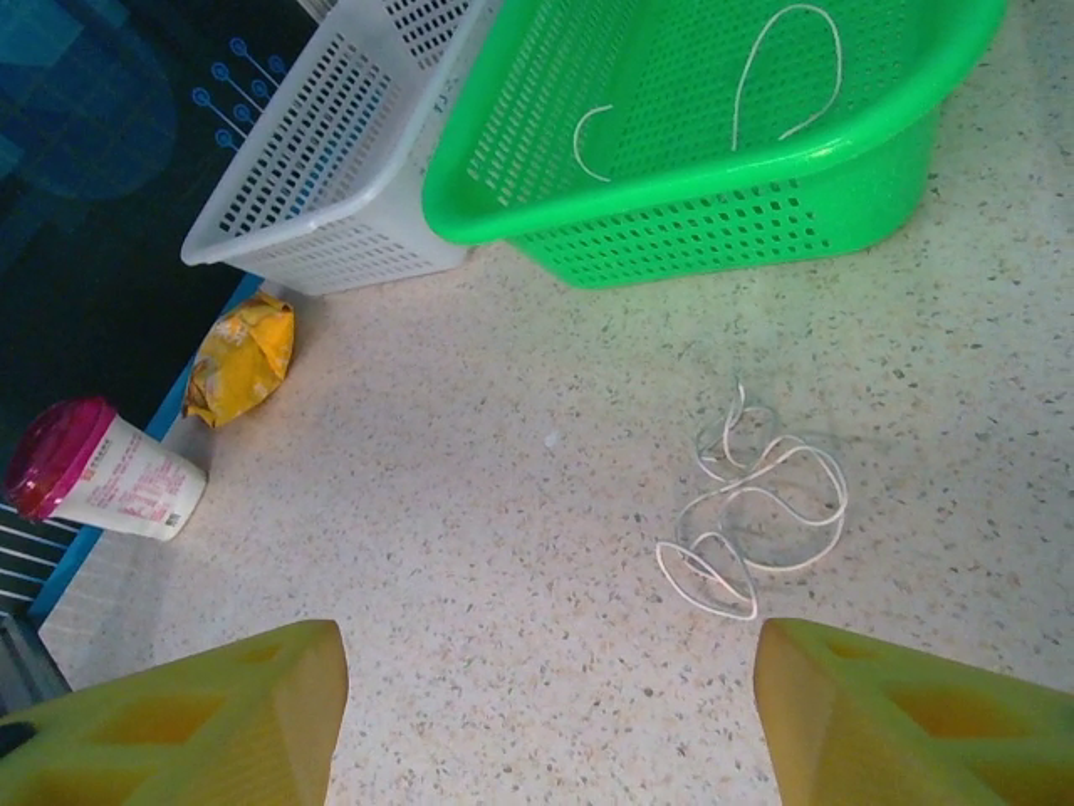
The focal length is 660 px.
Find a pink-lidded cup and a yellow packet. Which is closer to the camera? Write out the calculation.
Pink-lidded cup: pixel (101, 479), depth ≈ 46.3 cm
Yellow packet: pixel (235, 361), depth ≈ 51.8 cm
Depths: 46.3 < 51.8
Answer: pink-lidded cup
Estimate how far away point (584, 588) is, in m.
0.294
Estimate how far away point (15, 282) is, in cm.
59.4
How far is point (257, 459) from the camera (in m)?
0.509
